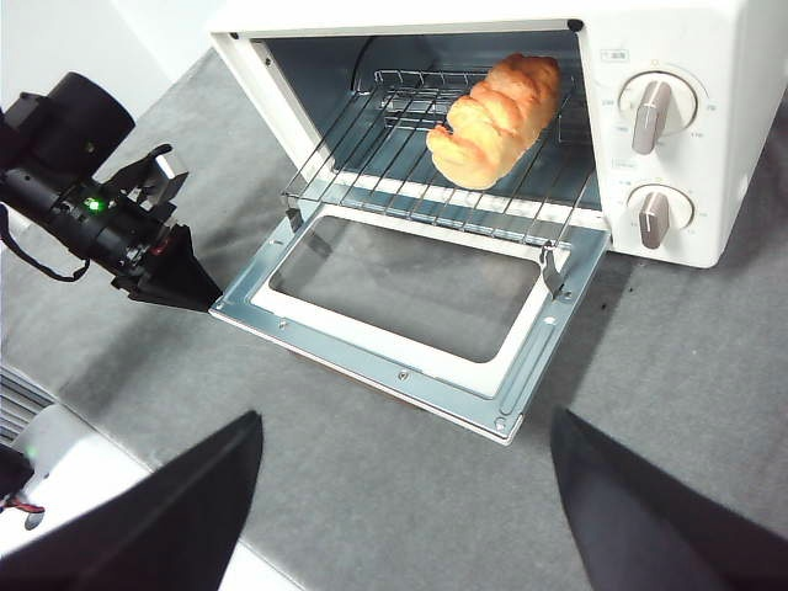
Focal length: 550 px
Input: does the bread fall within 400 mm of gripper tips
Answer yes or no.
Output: Yes.
